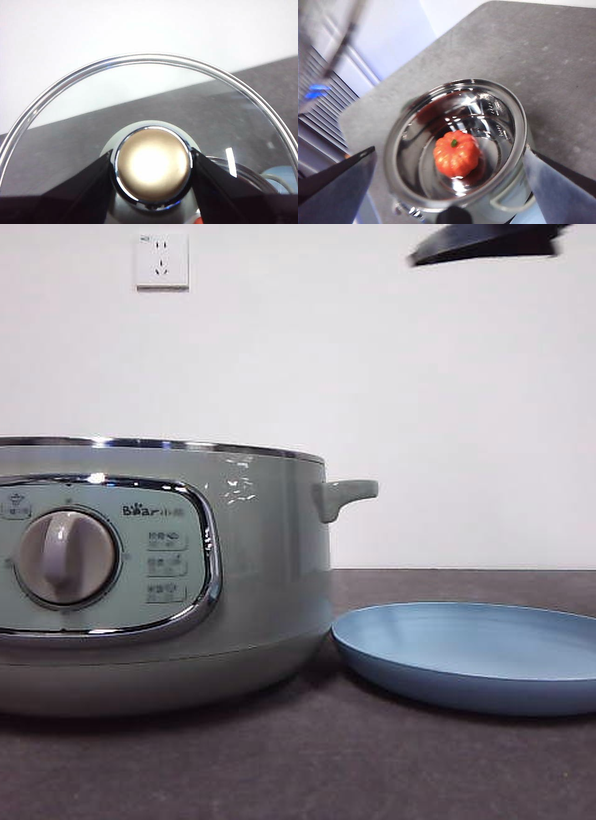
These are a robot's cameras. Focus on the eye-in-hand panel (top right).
The open steamer seen at (x=510, y=105) lies to the gripper's right.
Measured along the approach axis, the fingertips are short of the open steamer seen at (x=510, y=105) by 200 mm.
